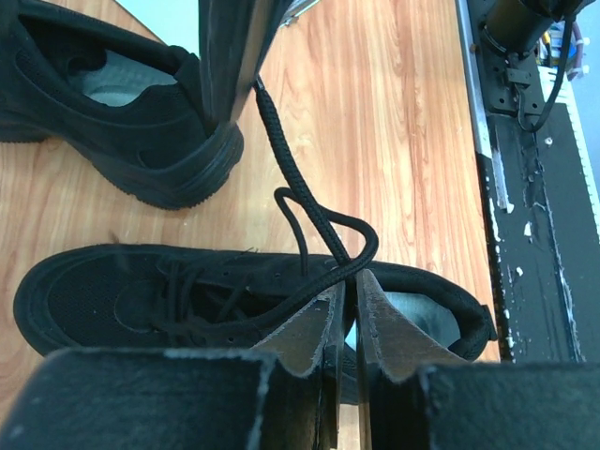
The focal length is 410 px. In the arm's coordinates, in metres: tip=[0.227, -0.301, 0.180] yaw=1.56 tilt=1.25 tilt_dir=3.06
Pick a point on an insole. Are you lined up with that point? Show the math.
Insole: pixel (112, 84)
Spot straight below the gripper: (306, 328)
Error right in the picture ≈ -0.152 m
Error up in the picture ≈ 0.158 m
Picture right, in the arm's axes = (cos(yaw), sin(yaw)) = (cos(1.56), sin(1.56)) = (0.011, 1.000)
Picture up, in the arm's axes = (-sin(yaw), cos(yaw)) = (-1.000, 0.011)
Move = error right * picture right + error up * picture up = -0.152 * (0.011, 1.000) + 0.158 * (-1.000, 0.011) = (-0.160, -0.150) m
Target = tip + move = (0.227, -0.301) + (-0.160, -0.150) = (0.067, -0.451) m
Length of the move = sqrt((-0.160)^2 + (-0.150)^2) = 0.219 m
Lined up (within 0.02 m)? 0.219 >= 0.02, so no
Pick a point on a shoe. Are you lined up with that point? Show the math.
Shoe: pixel (56, 75)
Spot straight below the gripper: (306, 328)
Error right in the picture ≈ -0.156 m
Error up in the picture ≈ 0.122 m
Picture right, in the arm's axes = (cos(yaw), sin(yaw)) = (cos(1.56), sin(1.56)) = (0.011, 1.000)
Picture up, in the arm's axes = (-sin(yaw), cos(yaw)) = (-1.000, 0.011)
Move = error right * picture right + error up * picture up = -0.156 * (0.011, 1.000) + 0.122 * (-1.000, 0.011) = (-0.124, -0.155) m
Target = tip + move = (0.227, -0.301) + (-0.124, -0.155) = (0.103, -0.456) m
Length of the move = sqrt((-0.124)^2 + (-0.155)^2) = 0.198 m
Lined up (within 0.02 m)? 0.198 >= 0.02, so no
